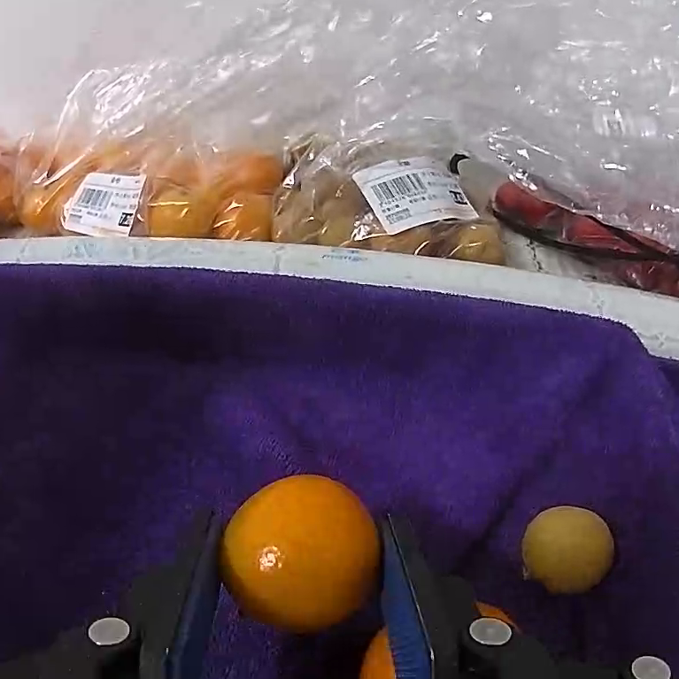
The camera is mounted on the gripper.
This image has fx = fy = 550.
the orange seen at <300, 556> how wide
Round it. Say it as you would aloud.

three centimetres

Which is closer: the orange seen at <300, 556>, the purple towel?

the orange

